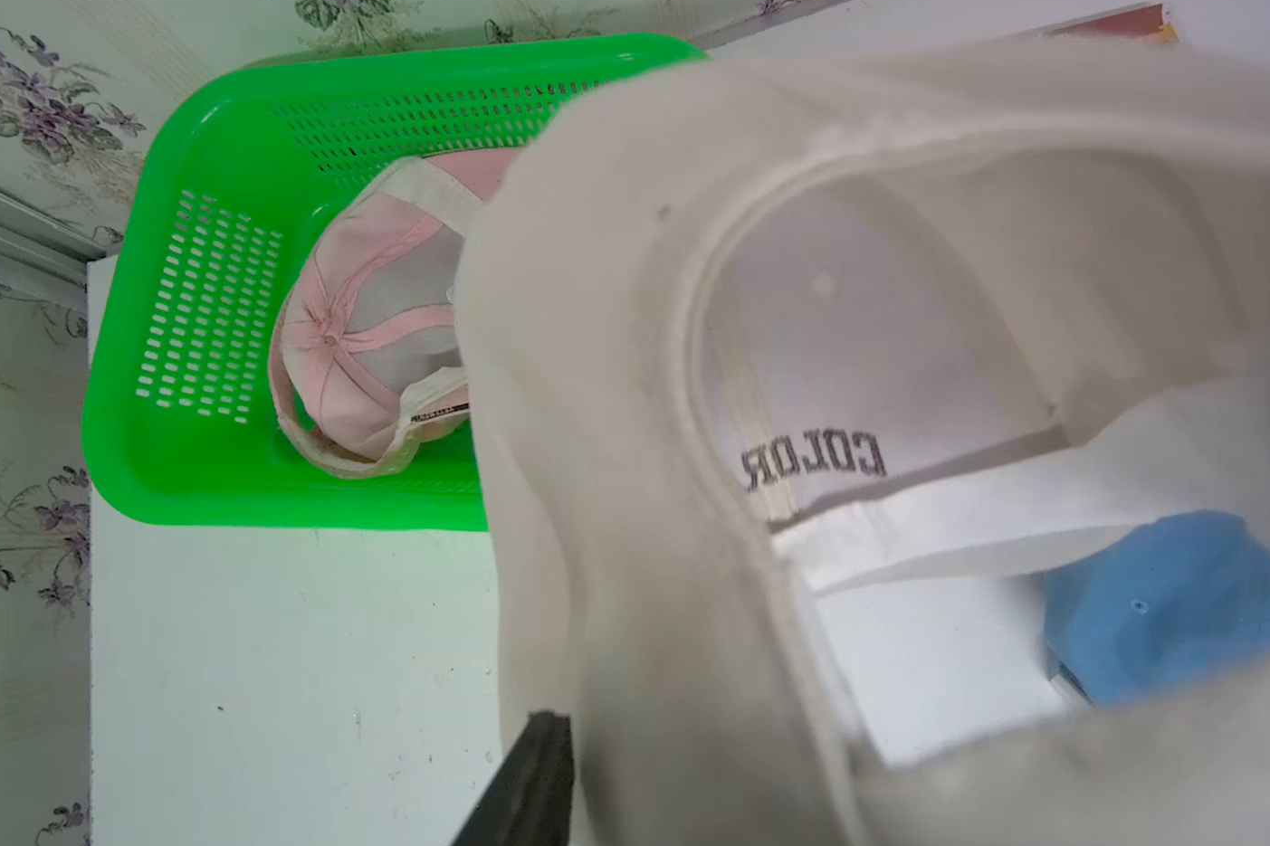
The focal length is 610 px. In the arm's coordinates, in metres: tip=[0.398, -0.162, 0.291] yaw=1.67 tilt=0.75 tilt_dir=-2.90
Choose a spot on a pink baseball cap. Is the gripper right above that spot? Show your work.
Pink baseball cap: pixel (362, 347)
Spot straight below the gripper: (734, 617)
Error right in the picture: about -0.243 m
Error up in the picture: about 0.161 m
Picture right, in the arm's axes = (cos(yaw), sin(yaw)) = (cos(1.67), sin(1.67)) = (-0.099, 0.995)
Picture up, in the arm's axes = (-sin(yaw), cos(yaw)) = (-0.995, -0.099)
Move = error right * picture right + error up * picture up = -0.243 * (-0.099, 0.995) + 0.161 * (-0.995, -0.099) = (-0.136, -0.258) m
Target = tip + move = (0.398, -0.162) + (-0.136, -0.258) = (0.262, -0.420) m
Distance to move = sqrt((-0.136)^2 + (-0.258)^2) = 0.292 m
Lined up (within 0.02 m)? 0.292 >= 0.02, so no
